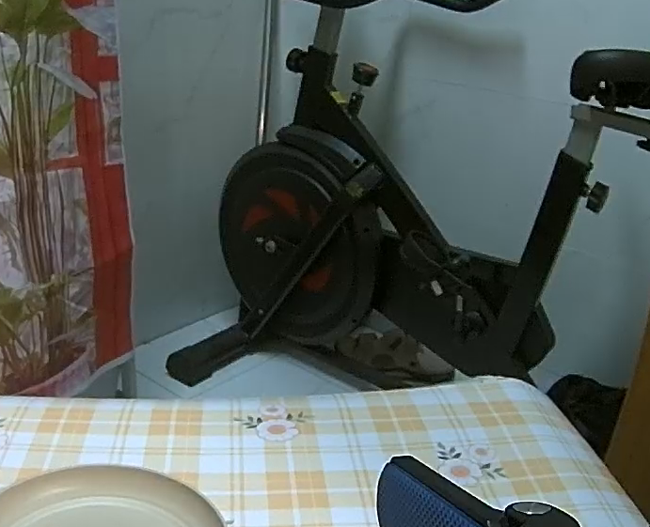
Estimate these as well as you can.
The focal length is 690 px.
Report the depth value at point [59, 69]. Answer in meters.
Answer: roughly 1.03 meters
How much is the distance from point [368, 9] to point [193, 496] (meters)?
Answer: roughly 1.42 meters
Depth check: is point [637, 241] in front of point [259, 3] from the camera's point of view?
Answer: yes
I need the actual distance from point [610, 260] to point [59, 69], not the on-screen one. Answer in meters.
Answer: roughly 1.15 meters
